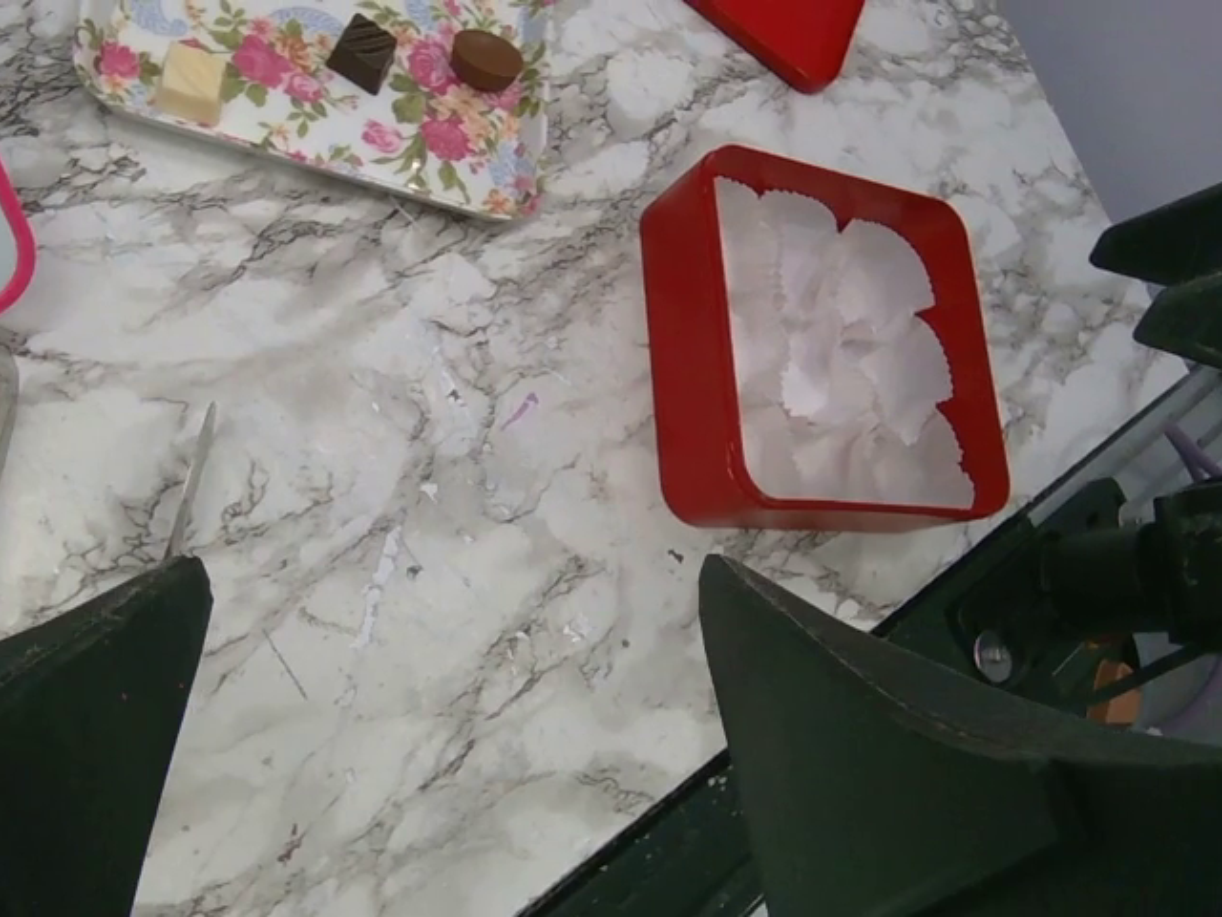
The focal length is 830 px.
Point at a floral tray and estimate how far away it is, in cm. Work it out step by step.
Location: (440, 142)
Endpoints: (117, 109), (543, 109)
Apparent size = 543 - 117 = 426 px
Real size ~ 20.4 cm
Depth = focal length * real size / apparent size = 830 * 20.4 / 426 = 39.7 cm
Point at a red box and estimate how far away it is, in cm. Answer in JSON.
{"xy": [711, 491], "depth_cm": 38.5}
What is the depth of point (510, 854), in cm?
34.8
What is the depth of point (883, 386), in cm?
48.9
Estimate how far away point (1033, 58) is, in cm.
66.0
